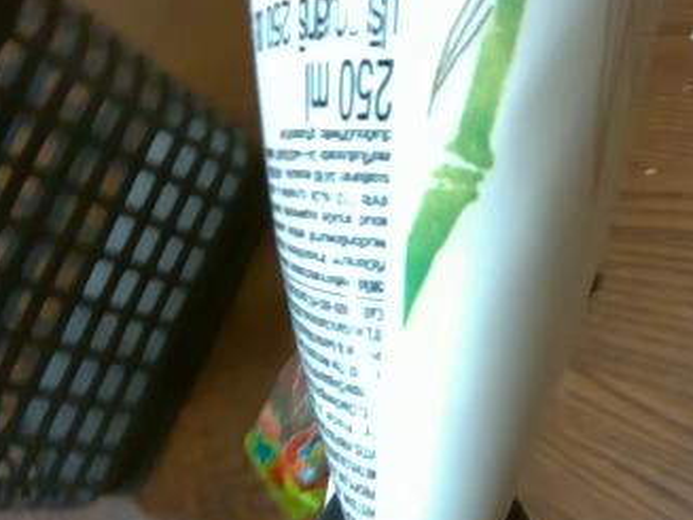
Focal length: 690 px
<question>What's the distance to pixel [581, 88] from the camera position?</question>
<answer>5.9 centimeters</answer>
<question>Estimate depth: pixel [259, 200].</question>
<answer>61.0 centimeters</answer>
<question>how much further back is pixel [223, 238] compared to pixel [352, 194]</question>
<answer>53.0 centimeters</answer>
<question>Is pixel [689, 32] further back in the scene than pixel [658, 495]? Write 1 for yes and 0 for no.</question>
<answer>1</answer>
